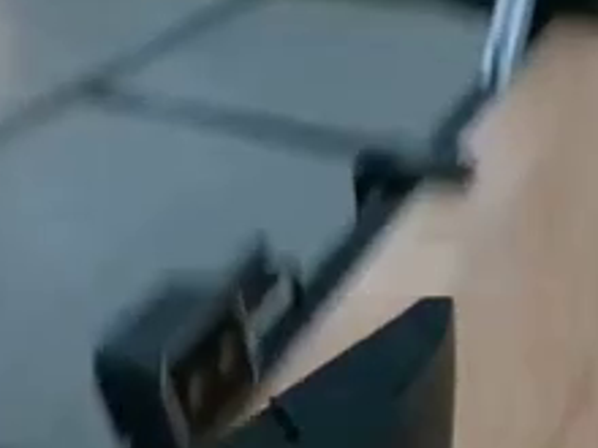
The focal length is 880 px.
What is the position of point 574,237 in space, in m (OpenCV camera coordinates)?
(0.130, 0.007, 0.402)

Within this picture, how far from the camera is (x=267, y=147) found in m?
2.245

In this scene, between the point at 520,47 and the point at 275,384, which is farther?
the point at 520,47

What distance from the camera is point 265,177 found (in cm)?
211.7

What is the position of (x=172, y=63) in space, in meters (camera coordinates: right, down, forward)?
(-0.349, -0.473, 2.731)

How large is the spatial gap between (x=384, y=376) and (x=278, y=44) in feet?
9.045

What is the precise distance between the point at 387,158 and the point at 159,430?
0.212 m

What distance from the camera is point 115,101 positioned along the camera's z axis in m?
2.544

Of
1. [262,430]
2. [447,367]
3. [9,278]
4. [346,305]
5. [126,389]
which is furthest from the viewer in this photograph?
[9,278]

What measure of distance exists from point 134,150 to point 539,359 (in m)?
2.029

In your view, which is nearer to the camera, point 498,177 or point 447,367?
point 447,367

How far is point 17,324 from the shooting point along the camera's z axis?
1768mm

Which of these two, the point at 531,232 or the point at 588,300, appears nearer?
the point at 588,300

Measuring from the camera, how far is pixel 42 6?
10.556 feet

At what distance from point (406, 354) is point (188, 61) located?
2.720 m

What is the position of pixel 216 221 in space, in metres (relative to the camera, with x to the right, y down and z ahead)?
(-0.162, -0.008, 1.982)

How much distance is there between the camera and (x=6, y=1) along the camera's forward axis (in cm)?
329.0

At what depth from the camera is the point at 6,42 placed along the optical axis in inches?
117.26

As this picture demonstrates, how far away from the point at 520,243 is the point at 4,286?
1607mm

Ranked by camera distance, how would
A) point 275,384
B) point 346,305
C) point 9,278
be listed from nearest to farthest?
1. point 275,384
2. point 346,305
3. point 9,278

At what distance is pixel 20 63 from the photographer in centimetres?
282.7

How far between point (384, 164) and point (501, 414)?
183 mm

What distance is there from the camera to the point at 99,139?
236.9 centimetres
